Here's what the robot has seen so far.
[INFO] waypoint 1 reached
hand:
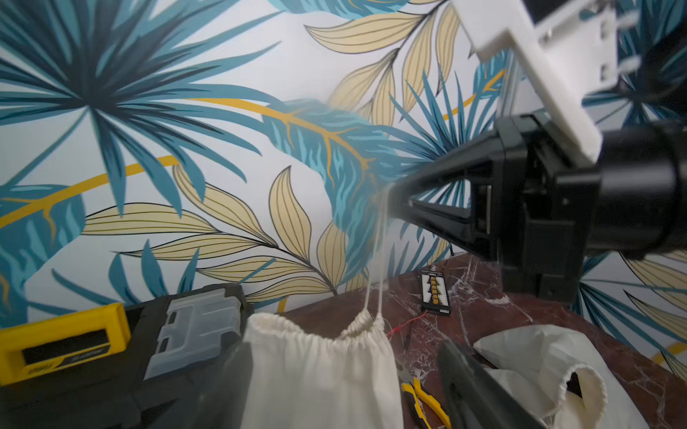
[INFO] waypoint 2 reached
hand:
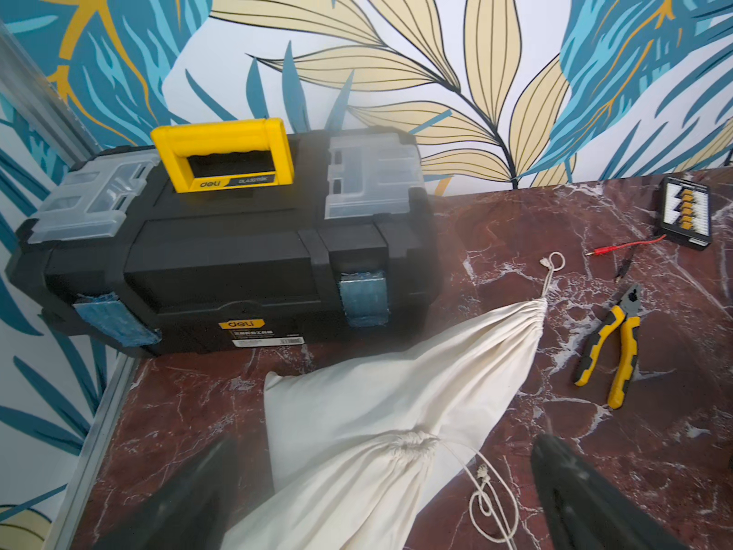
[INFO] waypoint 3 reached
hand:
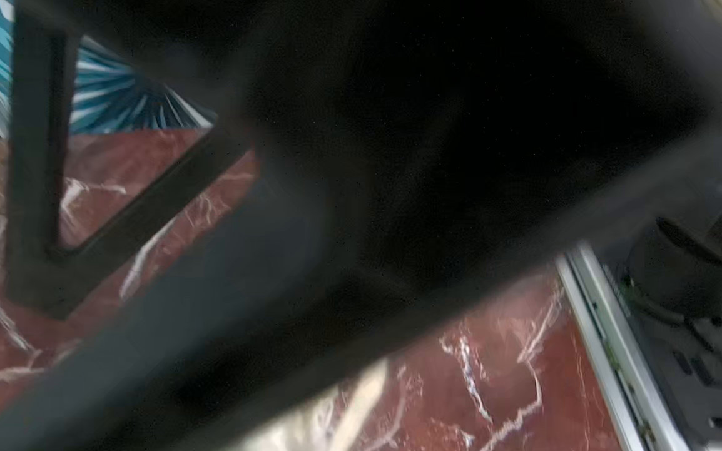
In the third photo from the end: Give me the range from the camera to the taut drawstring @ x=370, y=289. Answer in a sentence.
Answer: The image puts the taut drawstring @ x=370, y=289 at a depth of 67.9 centimetres.
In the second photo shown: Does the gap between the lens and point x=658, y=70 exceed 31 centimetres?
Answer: Yes.
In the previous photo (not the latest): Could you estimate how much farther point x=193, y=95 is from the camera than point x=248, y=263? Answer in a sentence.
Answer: The distance from the camera to point x=193, y=95 exceeds that to point x=248, y=263 by 13.3 centimetres.
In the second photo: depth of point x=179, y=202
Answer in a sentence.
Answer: The scene depth at point x=179, y=202 is 31.4 centimetres.
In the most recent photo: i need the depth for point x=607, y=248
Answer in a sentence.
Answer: From where the picture was taken, point x=607, y=248 is about 37.7 centimetres away.
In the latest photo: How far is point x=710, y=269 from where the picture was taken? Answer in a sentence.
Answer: The camera is separated from point x=710, y=269 by 29.8 centimetres.
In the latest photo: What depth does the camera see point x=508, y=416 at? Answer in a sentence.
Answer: Relative to the camera, point x=508, y=416 sits at a depth of 30.1 centimetres.
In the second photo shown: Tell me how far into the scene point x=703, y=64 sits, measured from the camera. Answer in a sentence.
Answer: Point x=703, y=64 sits 43.9 centimetres from the camera.
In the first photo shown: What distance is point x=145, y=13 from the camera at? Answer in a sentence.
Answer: Point x=145, y=13 sits 34.9 centimetres from the camera.
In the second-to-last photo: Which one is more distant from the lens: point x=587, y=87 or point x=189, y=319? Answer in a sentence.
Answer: Looking at point x=587, y=87 and point x=189, y=319, the one further back is point x=587, y=87.
